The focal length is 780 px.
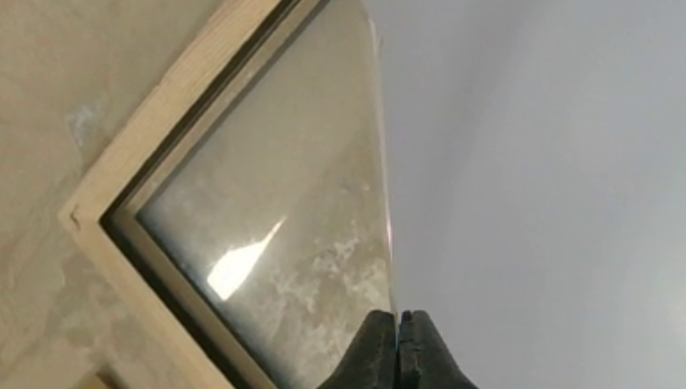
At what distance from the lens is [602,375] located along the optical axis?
248mm

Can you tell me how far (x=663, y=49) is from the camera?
0.746ft

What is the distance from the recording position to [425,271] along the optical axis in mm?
266

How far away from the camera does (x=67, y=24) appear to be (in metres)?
0.314

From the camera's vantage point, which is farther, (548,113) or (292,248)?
(292,248)

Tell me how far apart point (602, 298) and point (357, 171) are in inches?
3.69

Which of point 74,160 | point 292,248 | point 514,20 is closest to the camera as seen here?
point 514,20

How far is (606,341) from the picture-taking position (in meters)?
0.247

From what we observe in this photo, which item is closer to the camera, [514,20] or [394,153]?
[514,20]

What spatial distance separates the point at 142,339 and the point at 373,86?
0.479 feet

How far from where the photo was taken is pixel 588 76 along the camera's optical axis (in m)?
0.237

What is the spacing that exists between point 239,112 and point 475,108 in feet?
0.291

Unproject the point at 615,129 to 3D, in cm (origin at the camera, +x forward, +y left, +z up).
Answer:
(23.7, -8.5, 2.0)

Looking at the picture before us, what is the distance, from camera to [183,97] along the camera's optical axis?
0.276 metres

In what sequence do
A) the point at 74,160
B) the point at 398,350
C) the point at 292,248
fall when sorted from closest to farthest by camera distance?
the point at 398,350, the point at 292,248, the point at 74,160

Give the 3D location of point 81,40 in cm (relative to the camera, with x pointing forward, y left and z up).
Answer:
(31.3, 10.0, 5.9)

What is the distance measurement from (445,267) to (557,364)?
1.97 inches

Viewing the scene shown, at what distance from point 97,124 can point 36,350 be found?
10.9 cm

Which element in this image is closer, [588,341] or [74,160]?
[588,341]

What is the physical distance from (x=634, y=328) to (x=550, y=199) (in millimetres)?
50

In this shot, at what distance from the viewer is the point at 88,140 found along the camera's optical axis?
31.9 cm

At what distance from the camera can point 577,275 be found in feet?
0.812

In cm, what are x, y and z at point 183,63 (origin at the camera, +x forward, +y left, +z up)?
(27.3, 5.3, 4.4)
